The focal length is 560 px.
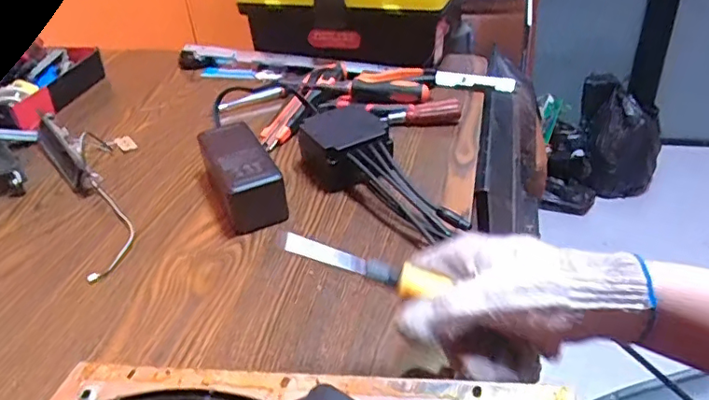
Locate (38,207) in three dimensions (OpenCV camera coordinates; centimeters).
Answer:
(-32.4, 0.7, 57.2)

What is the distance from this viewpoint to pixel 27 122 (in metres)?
0.699

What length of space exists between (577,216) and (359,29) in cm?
115.8

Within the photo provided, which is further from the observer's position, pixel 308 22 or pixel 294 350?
pixel 308 22

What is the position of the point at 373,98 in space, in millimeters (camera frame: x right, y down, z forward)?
(23, -124, 681)

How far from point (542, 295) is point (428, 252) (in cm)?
7.9

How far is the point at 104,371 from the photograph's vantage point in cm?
39.0

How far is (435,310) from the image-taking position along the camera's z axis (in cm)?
31.8

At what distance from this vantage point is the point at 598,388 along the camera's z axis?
0.686 m

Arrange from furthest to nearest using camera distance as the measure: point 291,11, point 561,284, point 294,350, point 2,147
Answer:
1. point 291,11
2. point 2,147
3. point 294,350
4. point 561,284

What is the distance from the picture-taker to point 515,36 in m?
1.389

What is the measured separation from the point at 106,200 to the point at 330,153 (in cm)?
23.9

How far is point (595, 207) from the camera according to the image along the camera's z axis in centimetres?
167.1

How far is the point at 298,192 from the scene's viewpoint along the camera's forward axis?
1.849 ft

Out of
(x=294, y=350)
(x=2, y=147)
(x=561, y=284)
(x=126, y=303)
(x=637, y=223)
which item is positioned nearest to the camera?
(x=561, y=284)

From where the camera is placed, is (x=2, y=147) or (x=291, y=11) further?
(x=291, y=11)

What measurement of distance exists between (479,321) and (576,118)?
1595 millimetres

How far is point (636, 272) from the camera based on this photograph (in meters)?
0.309

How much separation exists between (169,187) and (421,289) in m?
0.347

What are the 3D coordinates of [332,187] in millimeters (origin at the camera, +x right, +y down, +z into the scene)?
(-22, -12, 552)

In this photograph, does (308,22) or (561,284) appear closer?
(561,284)

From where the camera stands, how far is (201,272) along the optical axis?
47.3cm

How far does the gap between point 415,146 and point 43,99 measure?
1.595 feet
